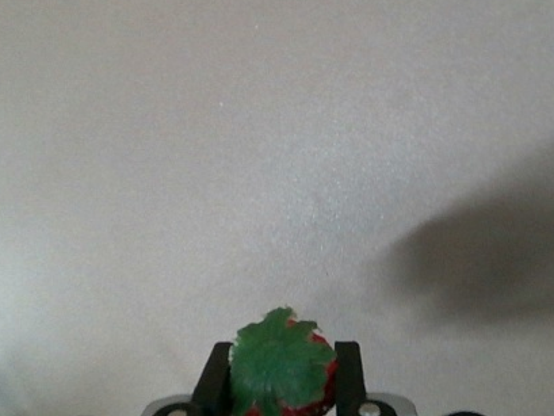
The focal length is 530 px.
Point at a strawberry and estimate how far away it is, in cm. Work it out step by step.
Position in the image: (283, 363)
Opposite edges: (230, 373), (335, 373)
Apparent size = 335 − 230 = 105 px
Actual size ≈ 2.8 cm
Distance = focal length × actual size / apparent size = 530 × 2.8 / 105 = 14.1 cm
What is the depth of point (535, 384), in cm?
17.4
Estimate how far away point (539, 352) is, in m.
0.170
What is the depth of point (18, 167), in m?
0.291
